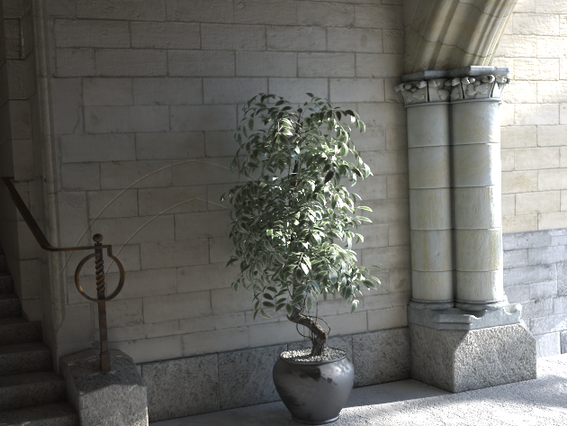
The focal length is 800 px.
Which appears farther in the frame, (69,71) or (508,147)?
(508,147)

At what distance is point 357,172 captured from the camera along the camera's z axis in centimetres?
366

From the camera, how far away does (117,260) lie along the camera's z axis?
3.53 meters

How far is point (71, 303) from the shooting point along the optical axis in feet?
12.3

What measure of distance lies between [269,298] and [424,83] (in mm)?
1585

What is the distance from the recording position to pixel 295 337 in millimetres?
4310

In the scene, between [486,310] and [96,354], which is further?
[486,310]

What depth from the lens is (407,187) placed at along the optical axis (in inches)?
182

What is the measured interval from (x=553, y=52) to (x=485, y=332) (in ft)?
6.16

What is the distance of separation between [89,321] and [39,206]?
0.63 metres

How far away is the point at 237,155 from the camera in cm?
387

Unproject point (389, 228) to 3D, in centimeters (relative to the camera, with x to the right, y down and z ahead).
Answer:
(60, 9, 457)

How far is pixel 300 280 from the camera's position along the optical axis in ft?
11.5

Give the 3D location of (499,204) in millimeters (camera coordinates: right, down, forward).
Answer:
(1174, -42, 4437)

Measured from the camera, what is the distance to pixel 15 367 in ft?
12.3

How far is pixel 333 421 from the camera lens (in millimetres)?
3858

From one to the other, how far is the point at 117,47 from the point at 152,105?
0.32 m

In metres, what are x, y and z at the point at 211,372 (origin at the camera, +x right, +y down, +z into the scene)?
(-0.37, 0.82, 4.07)

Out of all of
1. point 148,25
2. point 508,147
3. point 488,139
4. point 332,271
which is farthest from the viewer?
point 508,147

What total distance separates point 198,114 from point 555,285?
8.44ft

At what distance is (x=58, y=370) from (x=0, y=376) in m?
0.27

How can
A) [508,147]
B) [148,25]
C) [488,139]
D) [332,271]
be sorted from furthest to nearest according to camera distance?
1. [508,147]
2. [488,139]
3. [148,25]
4. [332,271]

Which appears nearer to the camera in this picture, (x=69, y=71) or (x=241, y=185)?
(x=69, y=71)
